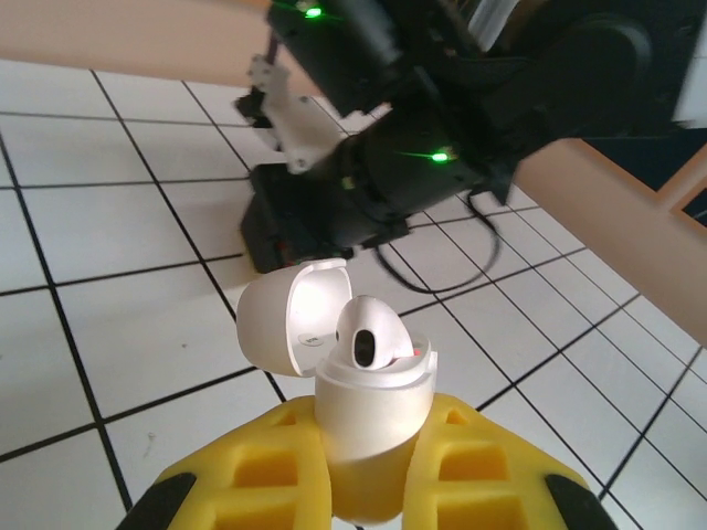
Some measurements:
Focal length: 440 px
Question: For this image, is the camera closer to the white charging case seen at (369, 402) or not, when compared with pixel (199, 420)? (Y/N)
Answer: Y.

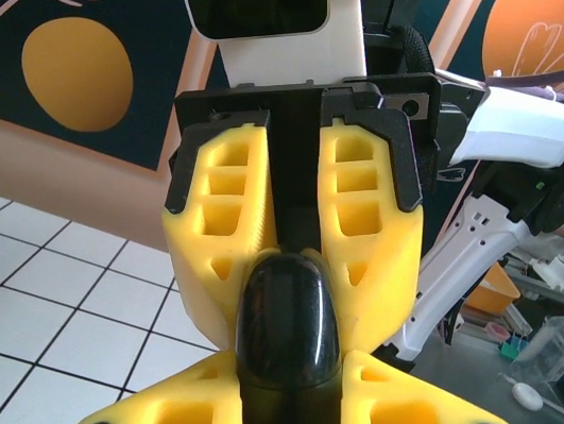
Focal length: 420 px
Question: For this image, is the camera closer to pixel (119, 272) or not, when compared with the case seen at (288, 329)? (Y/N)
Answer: N.

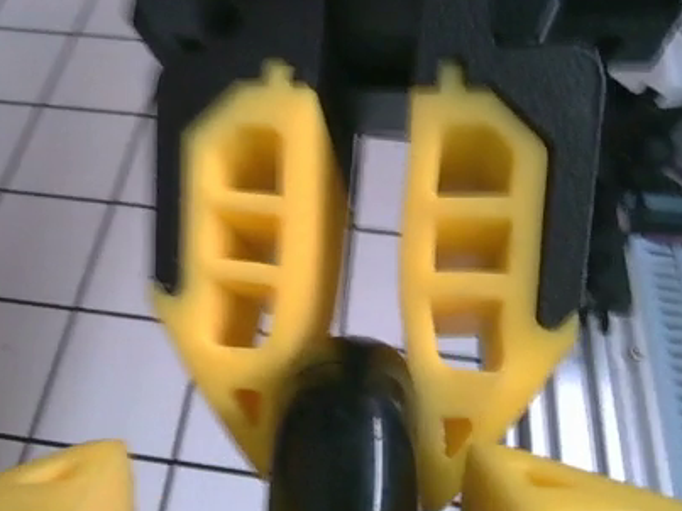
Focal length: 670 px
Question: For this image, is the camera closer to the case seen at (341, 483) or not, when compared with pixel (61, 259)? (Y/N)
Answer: Y.

